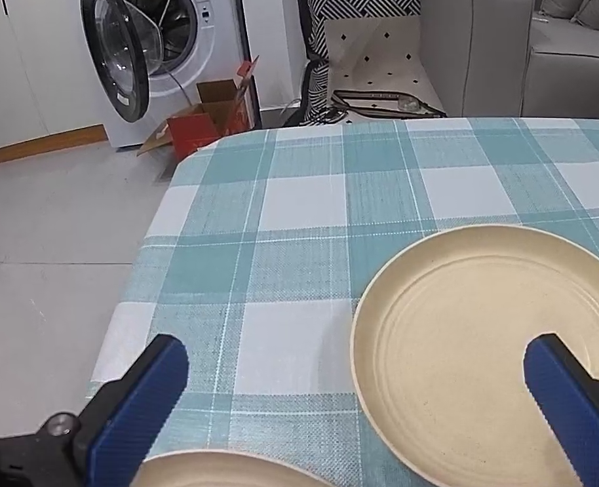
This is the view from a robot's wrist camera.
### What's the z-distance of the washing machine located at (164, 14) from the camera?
108.5 centimetres.

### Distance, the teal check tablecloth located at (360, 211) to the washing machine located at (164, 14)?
112.8 centimetres.

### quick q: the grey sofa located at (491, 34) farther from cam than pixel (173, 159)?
Nope.

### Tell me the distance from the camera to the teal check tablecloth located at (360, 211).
34.8 centimetres.

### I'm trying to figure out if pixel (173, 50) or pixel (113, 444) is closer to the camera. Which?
Pixel (113, 444).

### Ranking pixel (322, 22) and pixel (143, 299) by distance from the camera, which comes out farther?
Pixel (322, 22).

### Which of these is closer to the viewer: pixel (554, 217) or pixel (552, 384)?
Pixel (552, 384).

